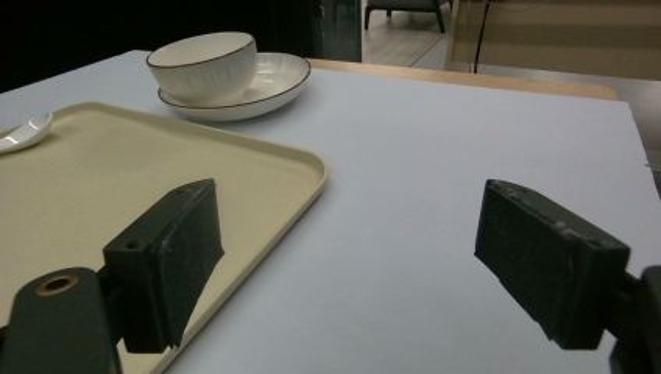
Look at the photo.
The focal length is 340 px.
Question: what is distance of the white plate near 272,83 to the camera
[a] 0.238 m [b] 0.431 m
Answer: b

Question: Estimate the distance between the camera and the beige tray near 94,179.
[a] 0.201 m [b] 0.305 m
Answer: b

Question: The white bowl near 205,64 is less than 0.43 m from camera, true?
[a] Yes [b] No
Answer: a

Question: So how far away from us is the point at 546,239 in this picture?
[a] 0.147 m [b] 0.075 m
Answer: b

